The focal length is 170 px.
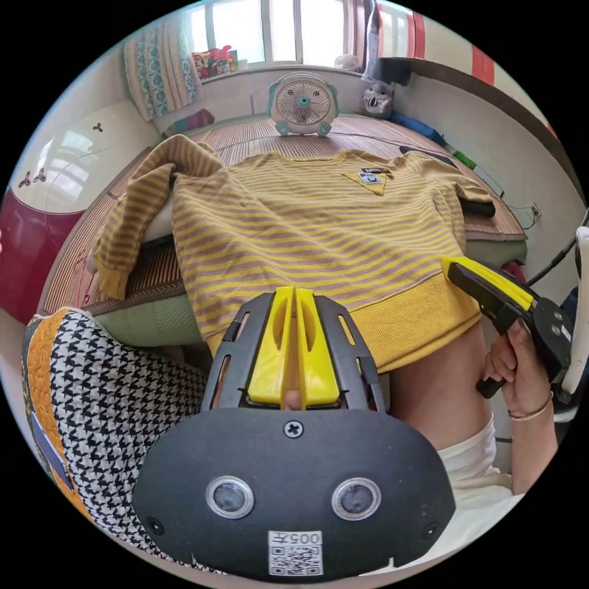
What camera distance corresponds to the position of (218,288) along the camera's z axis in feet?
0.625

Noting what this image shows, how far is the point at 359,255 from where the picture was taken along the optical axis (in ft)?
0.777

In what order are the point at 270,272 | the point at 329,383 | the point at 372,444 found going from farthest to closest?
the point at 270,272
the point at 329,383
the point at 372,444

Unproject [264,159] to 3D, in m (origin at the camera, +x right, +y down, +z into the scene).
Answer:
(-0.085, -0.377, 0.374)

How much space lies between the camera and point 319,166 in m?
0.378

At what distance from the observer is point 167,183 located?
20.0 cm

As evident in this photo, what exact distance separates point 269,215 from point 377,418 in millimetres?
268

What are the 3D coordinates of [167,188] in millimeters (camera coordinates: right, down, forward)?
(-215, -185, 204)

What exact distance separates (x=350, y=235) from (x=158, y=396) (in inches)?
20.37

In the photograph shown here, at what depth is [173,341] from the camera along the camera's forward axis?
0.863 ft

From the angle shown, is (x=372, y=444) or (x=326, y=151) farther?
(x=326, y=151)

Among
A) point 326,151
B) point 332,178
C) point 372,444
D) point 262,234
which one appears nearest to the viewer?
point 372,444

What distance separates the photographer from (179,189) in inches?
8.12

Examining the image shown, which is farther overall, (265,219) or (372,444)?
(265,219)

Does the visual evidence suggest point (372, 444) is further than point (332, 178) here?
No

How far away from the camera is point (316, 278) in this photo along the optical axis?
216 millimetres

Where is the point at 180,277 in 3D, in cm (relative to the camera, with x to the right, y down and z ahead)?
(-20.6, -3.9, 26.5)

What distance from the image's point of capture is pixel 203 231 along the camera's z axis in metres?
0.207

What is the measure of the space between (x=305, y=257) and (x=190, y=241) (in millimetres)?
165

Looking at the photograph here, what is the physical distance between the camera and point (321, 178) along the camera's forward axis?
35.3cm

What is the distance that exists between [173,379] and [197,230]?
1.234 feet

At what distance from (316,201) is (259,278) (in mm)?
222

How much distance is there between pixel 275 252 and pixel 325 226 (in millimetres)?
113
